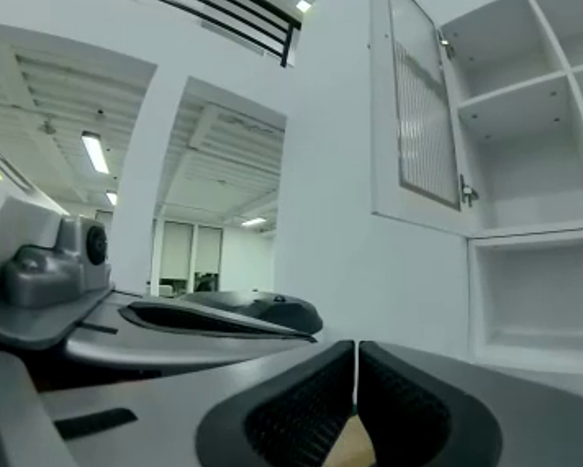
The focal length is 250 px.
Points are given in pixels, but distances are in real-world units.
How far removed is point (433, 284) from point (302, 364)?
762 mm

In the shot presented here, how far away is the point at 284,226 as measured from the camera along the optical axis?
5.276 feet

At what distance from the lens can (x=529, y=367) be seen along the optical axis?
0.914 feet

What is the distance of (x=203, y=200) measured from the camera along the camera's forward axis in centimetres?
509.0

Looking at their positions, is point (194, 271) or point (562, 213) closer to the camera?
point (562, 213)

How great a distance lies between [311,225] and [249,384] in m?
1.274

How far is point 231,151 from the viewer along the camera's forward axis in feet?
9.467

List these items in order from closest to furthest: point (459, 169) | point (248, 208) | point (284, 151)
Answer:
point (459, 169)
point (284, 151)
point (248, 208)

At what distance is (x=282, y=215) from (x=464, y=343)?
53.32 inches

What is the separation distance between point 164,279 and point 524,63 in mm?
7576

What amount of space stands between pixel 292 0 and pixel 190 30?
2964mm

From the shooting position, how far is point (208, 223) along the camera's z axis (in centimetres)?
695.5

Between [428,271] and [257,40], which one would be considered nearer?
[428,271]

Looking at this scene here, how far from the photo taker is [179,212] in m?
5.966

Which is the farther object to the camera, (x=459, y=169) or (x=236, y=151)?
(x=236, y=151)

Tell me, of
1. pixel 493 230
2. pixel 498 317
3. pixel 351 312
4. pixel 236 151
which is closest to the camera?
pixel 493 230

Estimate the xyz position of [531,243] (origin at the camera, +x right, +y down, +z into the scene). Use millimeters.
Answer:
(426, 22, 312)

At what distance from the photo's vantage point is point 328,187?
1247 mm

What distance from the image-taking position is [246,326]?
0.129 m

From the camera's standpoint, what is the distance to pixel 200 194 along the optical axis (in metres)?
4.694

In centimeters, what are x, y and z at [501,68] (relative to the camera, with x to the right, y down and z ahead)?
(62.9, -54.2, 50.2)

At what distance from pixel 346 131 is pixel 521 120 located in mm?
852

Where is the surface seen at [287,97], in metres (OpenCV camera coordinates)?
(-0.073, -1.068, 1.846)
